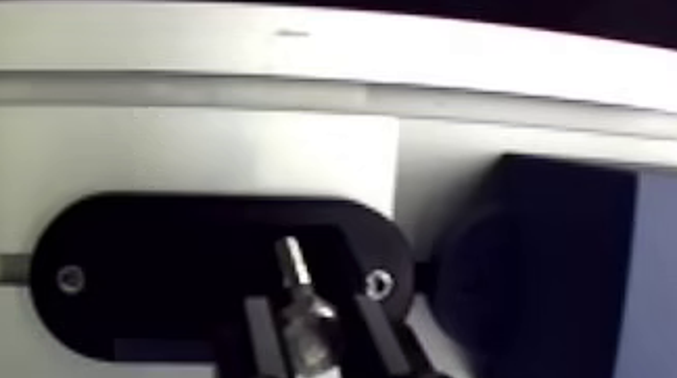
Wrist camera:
Which object lies further away from the lens, the blue block at (638, 303) or the point at (354, 178)?
the point at (354, 178)
how far between the point at (7, 234) and the black oval holder plate at (126, 272)
0.036 meters
the black oval holder plate at (126, 272) vs the point at (588, 149), which is further away
the point at (588, 149)
Camera-to-point at (464, 78) range?
0.228 meters
